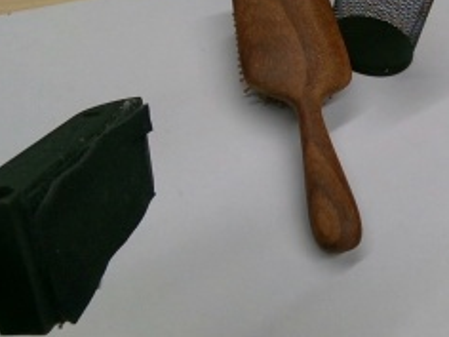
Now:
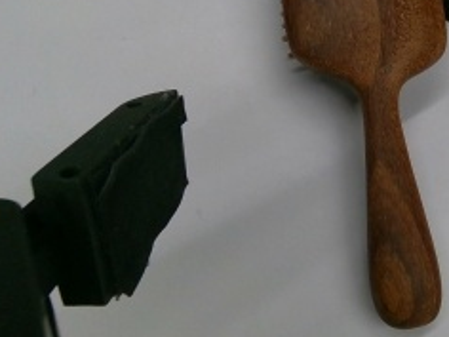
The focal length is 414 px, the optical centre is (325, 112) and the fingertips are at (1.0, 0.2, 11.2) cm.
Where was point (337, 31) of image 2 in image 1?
[276, 66]
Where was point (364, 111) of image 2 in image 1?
[298, 114]
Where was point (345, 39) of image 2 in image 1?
[282, 70]
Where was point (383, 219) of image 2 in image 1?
[315, 177]
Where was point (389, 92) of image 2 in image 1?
[314, 101]
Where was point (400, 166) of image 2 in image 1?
[325, 145]
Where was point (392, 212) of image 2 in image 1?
[321, 172]
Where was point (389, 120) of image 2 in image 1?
[315, 118]
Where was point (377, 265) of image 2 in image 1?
[313, 206]
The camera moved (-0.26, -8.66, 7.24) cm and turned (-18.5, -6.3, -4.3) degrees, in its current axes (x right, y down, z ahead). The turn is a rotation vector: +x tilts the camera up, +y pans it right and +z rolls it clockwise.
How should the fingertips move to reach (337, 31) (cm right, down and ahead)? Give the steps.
Same point in image 1: (276, 66)
Lens distortion: small
Corrected for the turn = (276, 66) rotated by (18.5, 6.3, 4.3) degrees = (329, -81)
Disparity in y = -81 - 31 = -112 px
Pixels from centre = -81 - 112 = -193 px
Depth = (focal length · move down - pixels from centre · move ahead) / disparity = (414 · (-8.66) - (-193) · 7.24) / (-112) = (-3585.24 - (-1397.32)) / (-112) = -2187.92 / (-112) = 19.5 cm
Right of the camera = (x - centre x) · depth / focal length = (337 - 325) · 19.5 / 414 = 0.6 cm
Down from the camera = (y - centre y) · depth / focal length = (31 - 112) · 19.5 / 414 = -3.8 cm
From the fingertips = (right, down, depth) - fingertips = (0.6, -3.8, 19.5) - (1.0, 0.2, 11.2) = (-0.4, -4.0, 8.3) cm
Between the fingers? no
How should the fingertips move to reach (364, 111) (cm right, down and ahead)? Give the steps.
Same point in image 1: (298, 114)
Lens distortion: small
Corrected for the turn = (298, 114) rotated by (18.5, 6.3, 4.3) degrees = (349, -25)
Disparity in y = -25 - 111 = -136 px
Pixels from centre = -25 - 112 = -137 px
Depth = (focal length · move down - pixels from centre · move ahead) / disparity = (414 · (-8.66) - (-137) · 7.24) / (-136) = (-3585.24 - (-991.88)) / (-136) = -2593.36 / (-136) = 19.1 cm
Right of the camera = (x - centre x) · depth / focal length = (364 - 325) · 19.1 / 414 = 1.8 cm
Down from the camera = (y - centre y) · depth / focal length = (111 - 112) · 19.1 / 414 = 0.0 cm
From the fingertips = (right, down, depth) - fingertips = (1.8, 0.0, 19.1) - (1.0, 0.2, 11.2) = (0.8, -0.2, 7.9) cm
Between the fingers? no
